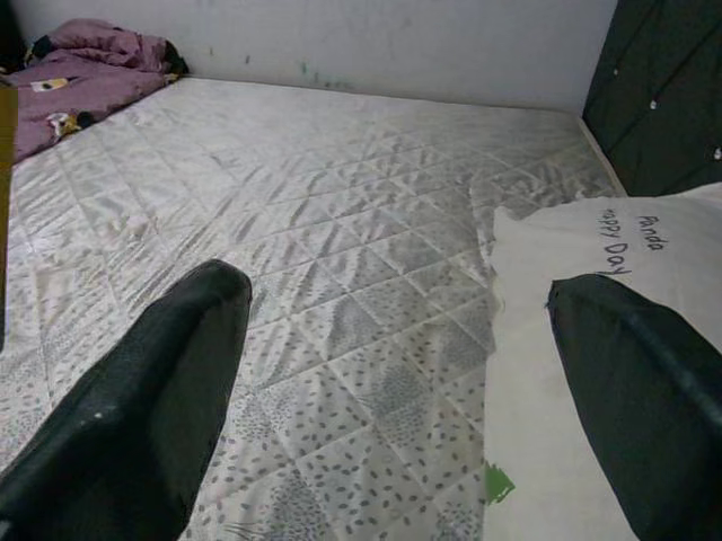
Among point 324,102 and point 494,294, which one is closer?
point 494,294

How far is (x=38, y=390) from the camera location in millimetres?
539

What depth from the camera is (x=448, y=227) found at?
2.795 ft

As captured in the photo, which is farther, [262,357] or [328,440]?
[262,357]

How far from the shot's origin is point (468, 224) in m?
0.86

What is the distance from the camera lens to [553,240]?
0.59 metres

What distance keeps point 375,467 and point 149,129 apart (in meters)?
1.05

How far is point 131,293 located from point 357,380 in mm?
364

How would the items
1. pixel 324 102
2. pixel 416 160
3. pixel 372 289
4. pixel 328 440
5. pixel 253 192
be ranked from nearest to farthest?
1. pixel 328 440
2. pixel 372 289
3. pixel 253 192
4. pixel 416 160
5. pixel 324 102

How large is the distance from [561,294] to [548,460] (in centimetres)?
33.2

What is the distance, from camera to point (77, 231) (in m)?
0.80

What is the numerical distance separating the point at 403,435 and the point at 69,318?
0.48 m

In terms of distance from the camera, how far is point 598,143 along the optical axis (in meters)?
1.16

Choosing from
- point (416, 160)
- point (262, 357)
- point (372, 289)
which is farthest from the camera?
point (416, 160)

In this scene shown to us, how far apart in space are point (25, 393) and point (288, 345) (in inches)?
12.05

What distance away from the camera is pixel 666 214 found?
22.33 inches

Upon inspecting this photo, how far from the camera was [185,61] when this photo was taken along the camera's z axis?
1.53 meters

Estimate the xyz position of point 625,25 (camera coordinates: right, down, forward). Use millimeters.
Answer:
(632, -572, 1096)

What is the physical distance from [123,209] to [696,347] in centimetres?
94.6

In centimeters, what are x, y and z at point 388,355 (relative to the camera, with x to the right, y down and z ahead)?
(3.6, 11.8, 60.0)

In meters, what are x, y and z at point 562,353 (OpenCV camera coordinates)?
(0.045, 0.020, 0.103)

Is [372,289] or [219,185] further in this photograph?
[219,185]

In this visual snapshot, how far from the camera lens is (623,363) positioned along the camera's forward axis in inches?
3.05
